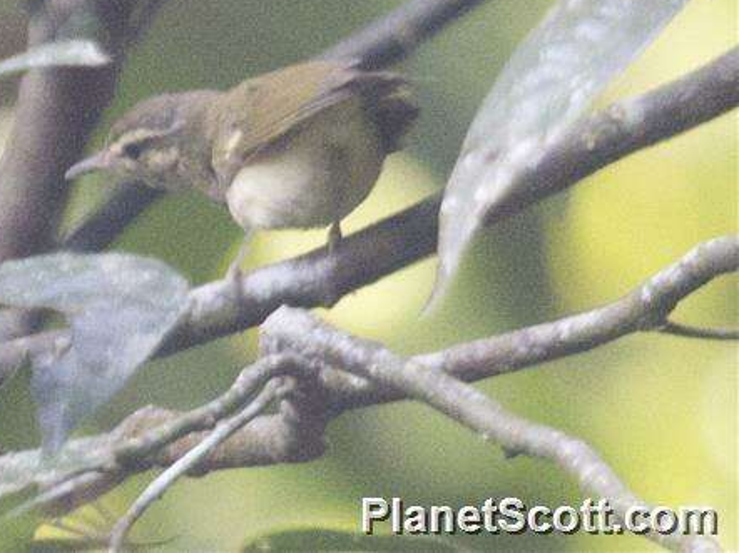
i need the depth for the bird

61.6 cm

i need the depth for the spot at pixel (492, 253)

63.5 cm

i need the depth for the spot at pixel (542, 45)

36.4 cm

